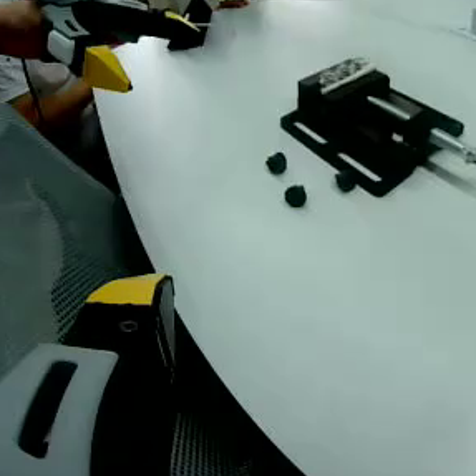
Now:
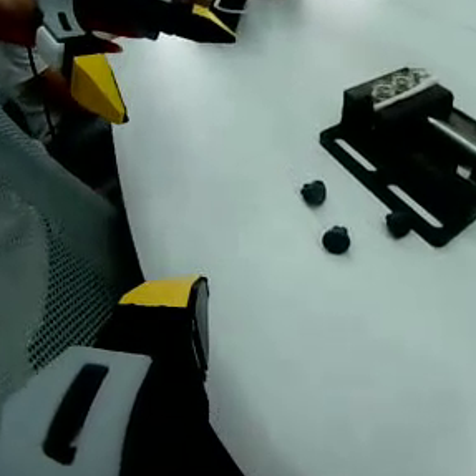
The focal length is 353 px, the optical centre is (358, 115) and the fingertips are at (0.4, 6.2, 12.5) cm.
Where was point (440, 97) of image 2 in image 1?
[377, 79]
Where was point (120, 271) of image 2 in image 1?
[121, 244]
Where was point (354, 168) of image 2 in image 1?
[308, 142]
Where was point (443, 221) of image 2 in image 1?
[382, 176]
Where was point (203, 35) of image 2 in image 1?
[178, 37]
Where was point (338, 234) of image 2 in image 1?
[297, 191]
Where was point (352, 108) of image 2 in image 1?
[305, 95]
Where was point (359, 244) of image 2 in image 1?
[314, 199]
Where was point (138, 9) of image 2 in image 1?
[122, 19]
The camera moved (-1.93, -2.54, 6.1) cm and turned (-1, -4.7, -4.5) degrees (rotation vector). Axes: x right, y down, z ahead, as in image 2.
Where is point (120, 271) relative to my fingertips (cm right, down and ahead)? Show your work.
Match in image 1: (121, 244)
Lens distortion: too large to triangulate
Depth ≈ 20.5 cm
Right of the camera ≈ -18.3 cm
Down from the camera ≈ 12.0 cm
From the fingertips = (right, down, depth) − fingertips = (-18.3, 12.0, 20.5) − (0.4, 6.2, 12.5) = (-18.7, 5.8, 8.0) cm
If I closed now, would that point be between the fingertips? no
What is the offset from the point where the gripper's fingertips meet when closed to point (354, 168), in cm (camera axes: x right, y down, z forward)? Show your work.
Match in image 1: (308, 142)
Lens distortion: small
Corrected for the turn = (308, 142) rotated by (1, 4.7, 4.5) degrees = (336, 133)
Disparity in y = 133 − 168 = -35 px
Pixels from centre = 133 − 115 = 18 px
Depth = (focal length × move down − pixels from centre × move ahead) ÷ disparity = (353 × (-2.54) − 18 × 6.1) ÷ (-35) = (-896.62 − 109.8) ÷ (-35) = -1006.42 ÷ (-35) = 28.8 cm
Right of the camera = (x − centre x) × depth ÷ focal length = (354 − 358) × 28.8 ÷ 353 = -0.3 cm
Down from the camera = (y − centre y) × depth ÷ focal length = (168 − 115) × 28.8 ÷ 353 = 4.3 cm
From the fingertips = (right, down, depth) − fingertips = (-0.3, 4.3, 28.8) − (0.4, 6.2, 12.5) = (-0.7, -1.9, 16.3) cm
If I closed now, would that point be between the fingertips? no
